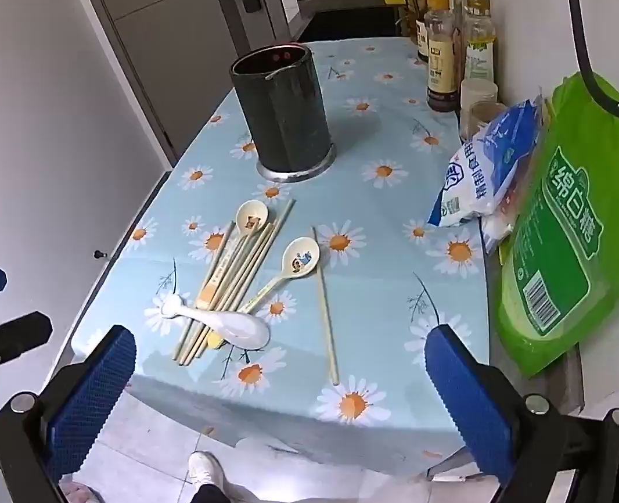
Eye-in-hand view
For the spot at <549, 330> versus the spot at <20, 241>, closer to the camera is the spot at <549, 330>.
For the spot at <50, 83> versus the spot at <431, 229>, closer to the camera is the spot at <431, 229>.
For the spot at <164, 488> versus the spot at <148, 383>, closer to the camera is the spot at <148, 383>.
